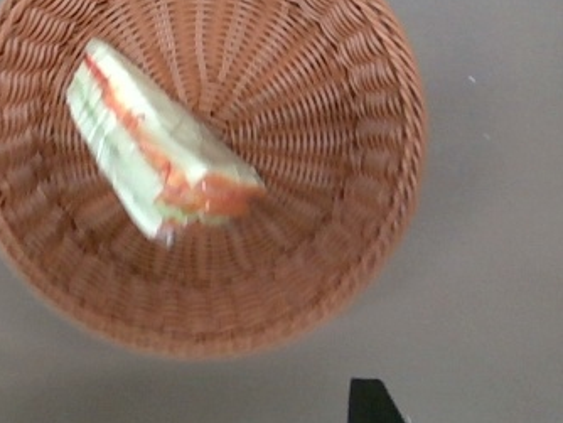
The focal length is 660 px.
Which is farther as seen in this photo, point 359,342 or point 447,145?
point 359,342

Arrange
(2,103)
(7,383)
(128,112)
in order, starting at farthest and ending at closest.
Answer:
1. (7,383)
2. (2,103)
3. (128,112)

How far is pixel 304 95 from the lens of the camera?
1.472 ft

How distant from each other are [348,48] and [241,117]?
3.30 inches

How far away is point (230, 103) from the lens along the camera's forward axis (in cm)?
44.2

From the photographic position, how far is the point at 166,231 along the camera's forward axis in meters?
0.35

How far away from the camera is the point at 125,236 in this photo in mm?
466

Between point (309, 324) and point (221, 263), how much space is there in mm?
77

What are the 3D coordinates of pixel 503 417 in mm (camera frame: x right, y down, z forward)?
(176, 165, 555)

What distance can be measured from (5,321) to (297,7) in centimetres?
32.1

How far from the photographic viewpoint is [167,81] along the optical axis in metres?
0.43

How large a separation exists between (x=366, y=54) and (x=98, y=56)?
17.1cm

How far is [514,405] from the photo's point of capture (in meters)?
0.55

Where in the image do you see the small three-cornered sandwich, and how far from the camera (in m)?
(157, 162), 0.350 m

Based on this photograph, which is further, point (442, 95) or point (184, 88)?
point (442, 95)

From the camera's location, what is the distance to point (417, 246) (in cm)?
50.4

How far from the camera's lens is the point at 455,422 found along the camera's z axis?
55.3 cm

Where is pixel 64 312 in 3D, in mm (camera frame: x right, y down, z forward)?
(-146, 68, 430)

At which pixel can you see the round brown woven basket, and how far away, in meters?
(341,19), 0.416 meters
